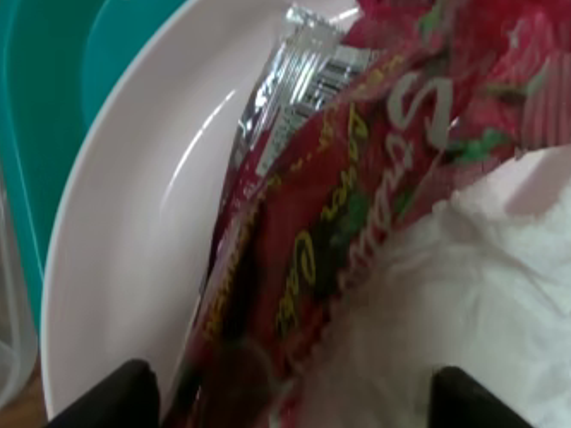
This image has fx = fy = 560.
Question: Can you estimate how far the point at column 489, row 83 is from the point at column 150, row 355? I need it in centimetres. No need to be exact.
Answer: Approx. 10 cm

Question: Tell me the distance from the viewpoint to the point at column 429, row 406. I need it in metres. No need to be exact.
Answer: Approx. 0.10 m

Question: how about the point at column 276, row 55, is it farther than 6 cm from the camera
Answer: Yes

